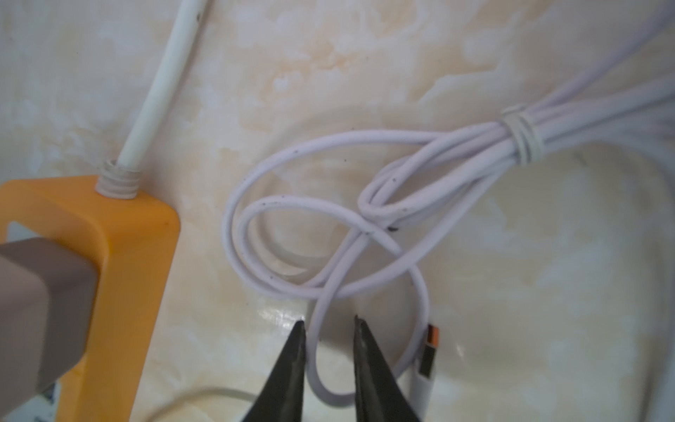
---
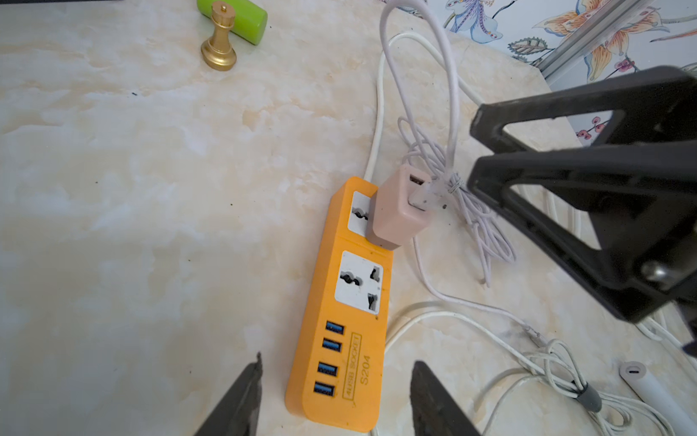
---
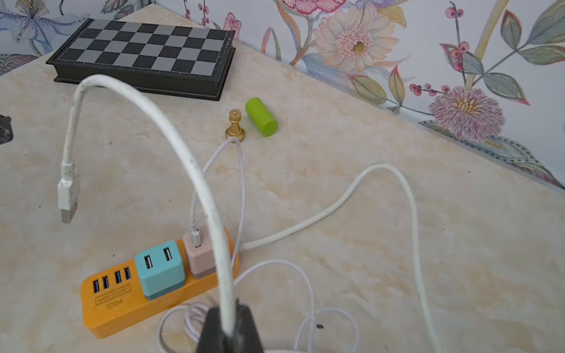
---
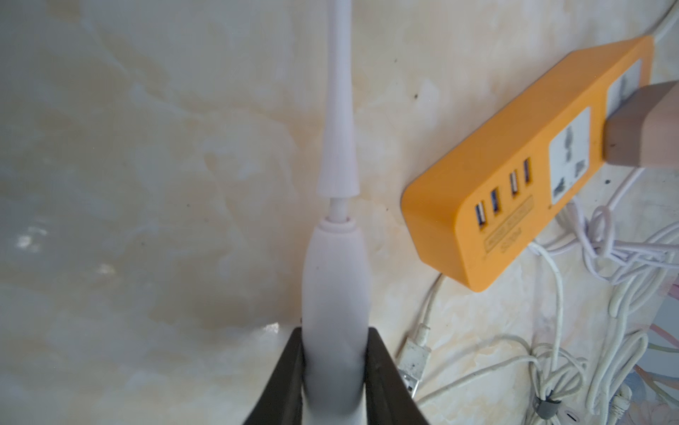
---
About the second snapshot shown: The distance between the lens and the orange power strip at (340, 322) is 0.175 metres.
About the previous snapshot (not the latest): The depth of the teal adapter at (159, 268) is 0.280 metres.
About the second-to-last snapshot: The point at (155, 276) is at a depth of 0.279 metres.
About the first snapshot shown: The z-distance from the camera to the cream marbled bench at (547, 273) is 0.083 metres.
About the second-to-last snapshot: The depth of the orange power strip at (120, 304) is 0.301 metres.
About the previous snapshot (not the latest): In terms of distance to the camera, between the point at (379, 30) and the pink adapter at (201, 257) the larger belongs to the point at (379, 30).
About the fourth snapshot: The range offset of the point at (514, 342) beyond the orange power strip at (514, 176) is 0.102 metres.
